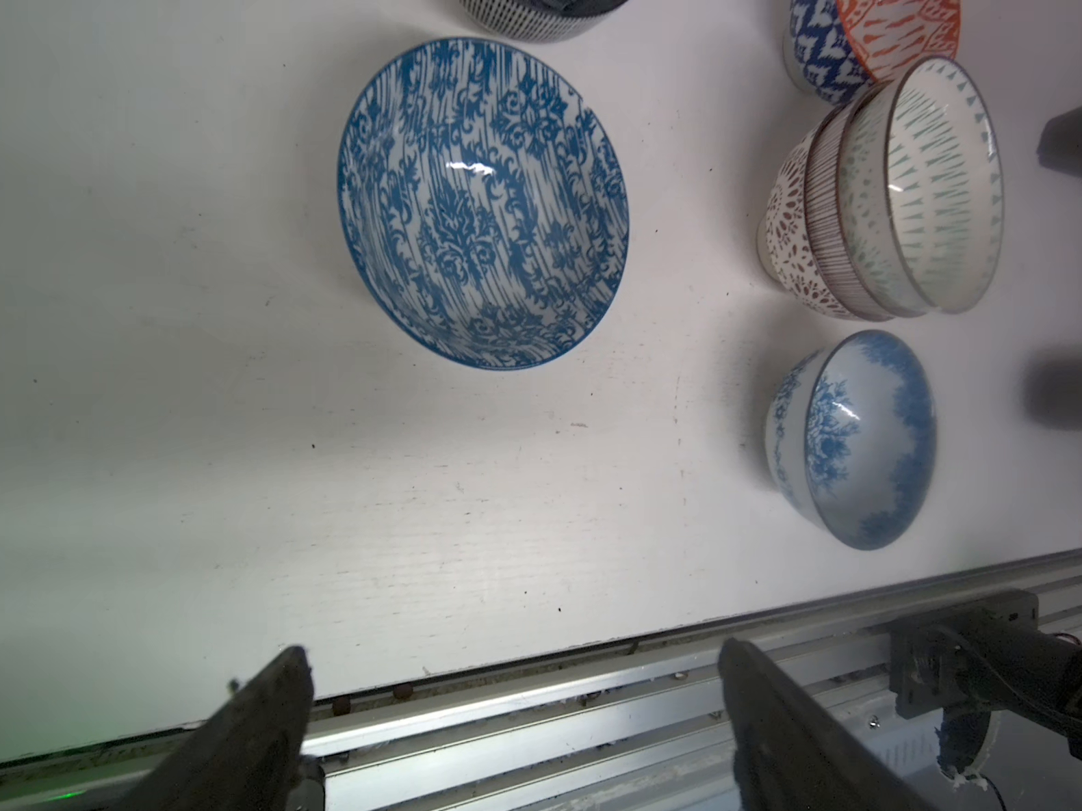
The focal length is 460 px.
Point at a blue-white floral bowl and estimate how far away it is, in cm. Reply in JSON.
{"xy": [852, 417], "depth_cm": 31.1}
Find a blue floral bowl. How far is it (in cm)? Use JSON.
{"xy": [482, 189], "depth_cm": 22.0}
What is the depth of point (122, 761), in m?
0.182
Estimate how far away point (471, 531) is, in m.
0.234
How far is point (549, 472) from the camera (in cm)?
25.0
